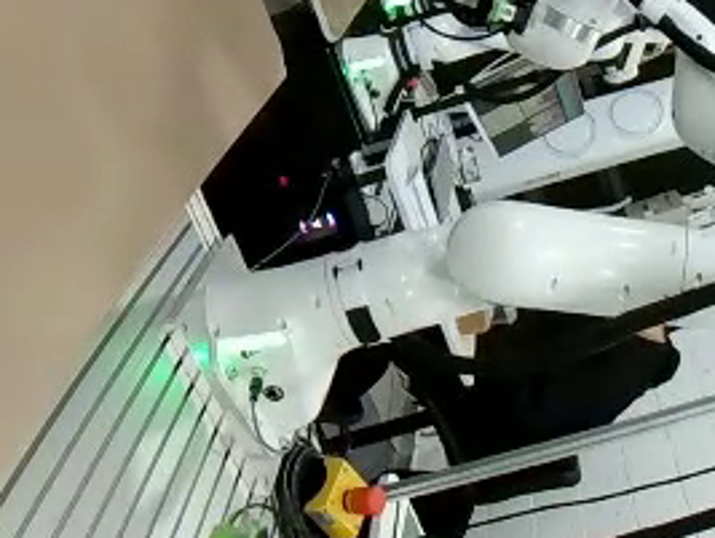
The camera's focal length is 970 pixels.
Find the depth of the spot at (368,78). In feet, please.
7.0 feet
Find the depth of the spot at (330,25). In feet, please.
6.5 feet
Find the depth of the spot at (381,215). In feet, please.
7.7 feet
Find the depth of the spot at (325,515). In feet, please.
3.7 feet
